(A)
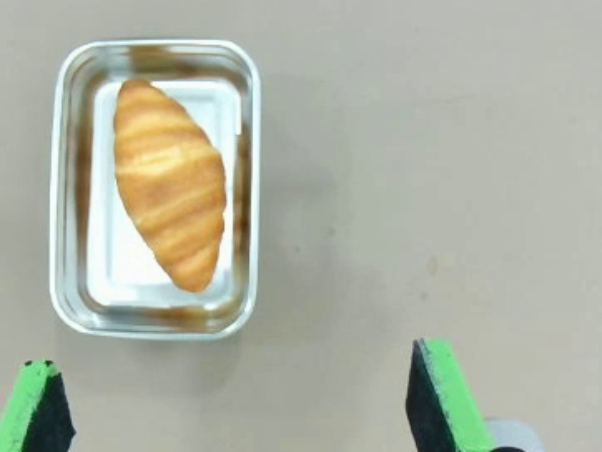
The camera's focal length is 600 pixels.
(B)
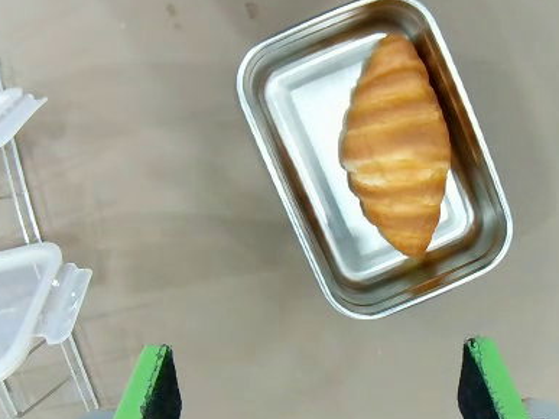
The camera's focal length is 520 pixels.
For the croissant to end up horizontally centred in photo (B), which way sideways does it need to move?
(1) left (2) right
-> 1
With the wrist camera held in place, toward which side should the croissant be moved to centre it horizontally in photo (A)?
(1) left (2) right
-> 2
